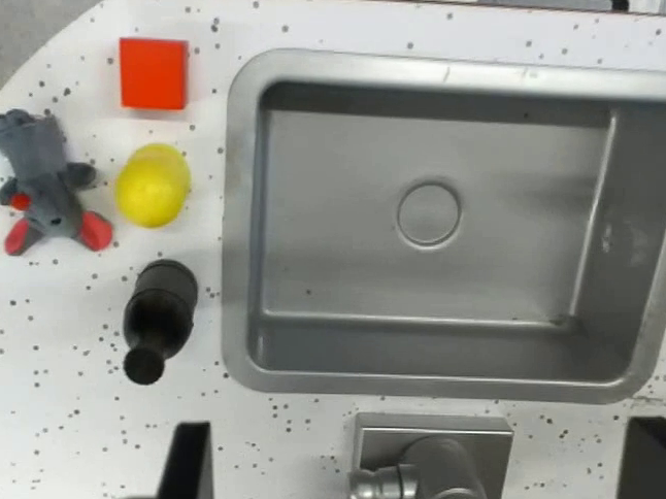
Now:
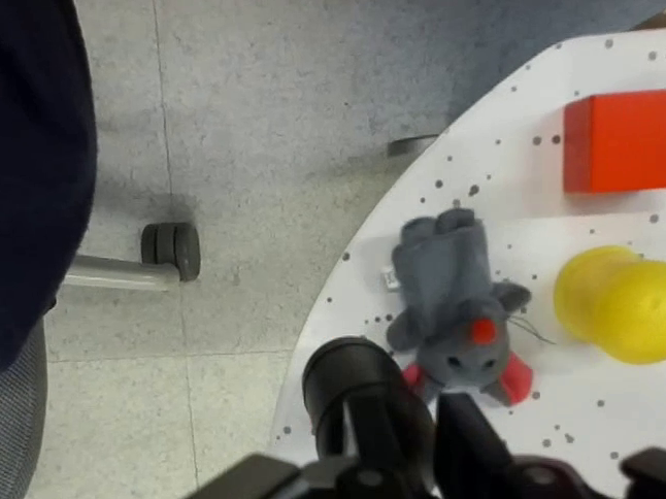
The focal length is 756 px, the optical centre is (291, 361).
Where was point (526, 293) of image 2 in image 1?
[93, 171]
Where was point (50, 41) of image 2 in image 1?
out of view
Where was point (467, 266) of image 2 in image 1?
[39, 150]
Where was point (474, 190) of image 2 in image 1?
[67, 91]
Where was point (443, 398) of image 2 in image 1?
moved
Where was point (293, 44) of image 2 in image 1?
out of view
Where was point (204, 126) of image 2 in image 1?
out of view
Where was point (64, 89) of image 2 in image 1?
out of view
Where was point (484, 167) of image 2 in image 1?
[73, 75]
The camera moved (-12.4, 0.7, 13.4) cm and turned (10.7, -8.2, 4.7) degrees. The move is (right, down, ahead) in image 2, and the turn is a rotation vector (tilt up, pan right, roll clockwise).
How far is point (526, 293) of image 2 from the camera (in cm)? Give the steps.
In image 1: (93, 171)
Lens distortion: small
With the camera's turn undone = (93, 171) rotated by (-10.7, 8.2, -4.7) degrees = (201, 331)
Shift in x = 201 − 526 = -325 px
Pixels from centre = 201 − 291 = -90 px
Depth = (focal length × move right − pixels from centre × move ahead) ÷ shift = (756 × (-12.4) − (-90) × 13.4) ÷ (-325) = (-9374.4 − (-1206)) ÷ (-325) = -8168.4 ÷ (-325) = 25.1 cm
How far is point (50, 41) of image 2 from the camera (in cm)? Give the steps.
In image 1: out of view, so can't triangulate
Depth by eye ≈ 34.5 cm
